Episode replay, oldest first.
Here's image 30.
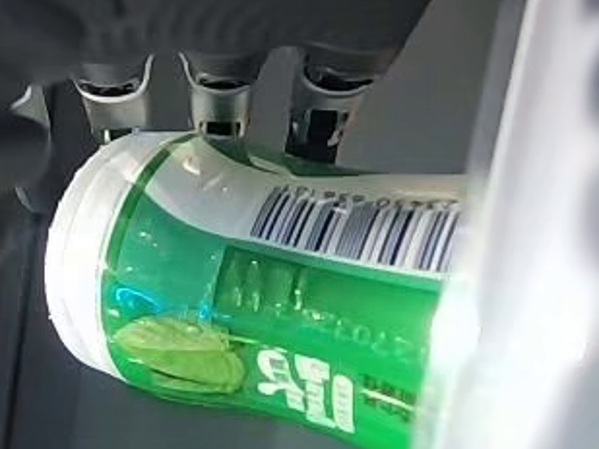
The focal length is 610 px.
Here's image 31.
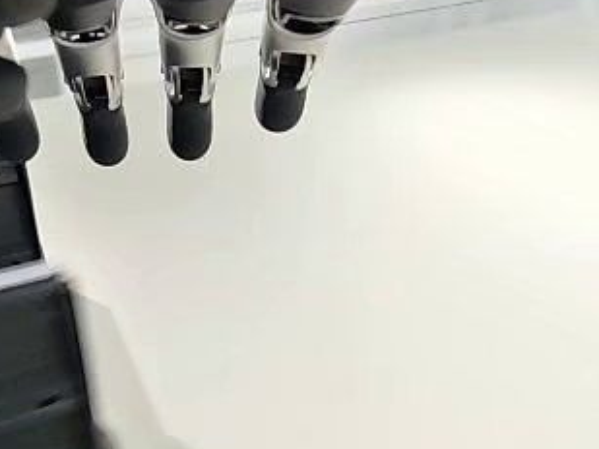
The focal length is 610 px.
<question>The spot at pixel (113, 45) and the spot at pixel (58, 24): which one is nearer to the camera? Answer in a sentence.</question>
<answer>In the depth comparison of the spot at pixel (113, 45) and the spot at pixel (58, 24), the closer one is the spot at pixel (58, 24).</answer>
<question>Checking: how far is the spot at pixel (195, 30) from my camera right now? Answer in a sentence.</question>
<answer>The distance from the camera to the spot at pixel (195, 30) is 14.1 cm.</answer>
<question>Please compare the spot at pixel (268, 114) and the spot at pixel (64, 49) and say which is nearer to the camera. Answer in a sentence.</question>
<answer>Comparing the spot at pixel (268, 114) with the spot at pixel (64, 49), the nearer to the camera is the spot at pixel (64, 49).</answer>
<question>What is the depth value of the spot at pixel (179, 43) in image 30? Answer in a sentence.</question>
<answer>Relative to the camera, the spot at pixel (179, 43) in image 30 sits at a depth of 9.2 cm.</answer>
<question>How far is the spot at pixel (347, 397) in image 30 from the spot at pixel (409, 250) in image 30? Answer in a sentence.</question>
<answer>The spot at pixel (347, 397) in image 30 and the spot at pixel (409, 250) in image 30 sit about 3.0 cm from each other.</answer>
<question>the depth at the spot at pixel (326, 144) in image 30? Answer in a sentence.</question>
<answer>Measured from the camera, the spot at pixel (326, 144) in image 30 is 17.1 cm away.</answer>
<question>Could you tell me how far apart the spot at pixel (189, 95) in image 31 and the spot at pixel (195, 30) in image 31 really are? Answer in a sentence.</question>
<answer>The estimated distance from the spot at pixel (195, 30) in image 31 to the spot at pixel (189, 95) in image 31 is 3.2 cm.</answer>
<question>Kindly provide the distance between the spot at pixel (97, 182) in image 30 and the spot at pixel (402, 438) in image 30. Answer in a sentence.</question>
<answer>The spot at pixel (402, 438) in image 30 lies at a distance from the spot at pixel (97, 182) in image 30 of about 8.2 cm.</answer>
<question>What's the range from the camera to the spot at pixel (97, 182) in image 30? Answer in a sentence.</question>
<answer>Looking through the camera, the spot at pixel (97, 182) in image 30 is about 13.4 cm away.</answer>
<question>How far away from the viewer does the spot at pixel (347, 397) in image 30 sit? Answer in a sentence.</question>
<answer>From the lens, the spot at pixel (347, 397) in image 30 is about 12.1 cm away.</answer>
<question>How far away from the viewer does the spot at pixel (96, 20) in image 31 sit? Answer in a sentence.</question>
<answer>The spot at pixel (96, 20) in image 31 has a depth from the camera of 12.1 cm.</answer>
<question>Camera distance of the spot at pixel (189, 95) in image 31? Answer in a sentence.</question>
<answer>The camera depth at the spot at pixel (189, 95) in image 31 is 17.1 cm.</answer>
